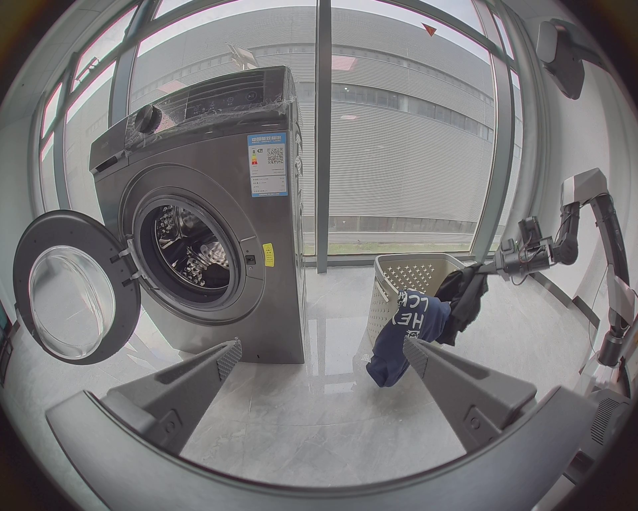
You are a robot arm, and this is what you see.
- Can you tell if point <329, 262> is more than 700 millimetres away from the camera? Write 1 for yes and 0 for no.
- 1
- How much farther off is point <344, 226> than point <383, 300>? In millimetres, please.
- 656 millimetres.
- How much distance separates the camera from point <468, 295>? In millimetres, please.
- 380 millimetres.
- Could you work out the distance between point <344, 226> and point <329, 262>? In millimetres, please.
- 271 millimetres.
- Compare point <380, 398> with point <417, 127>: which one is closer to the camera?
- Point <380, 398>.
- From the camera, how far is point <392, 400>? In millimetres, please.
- 454 millimetres.
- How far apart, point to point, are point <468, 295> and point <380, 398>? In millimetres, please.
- 439 millimetres.
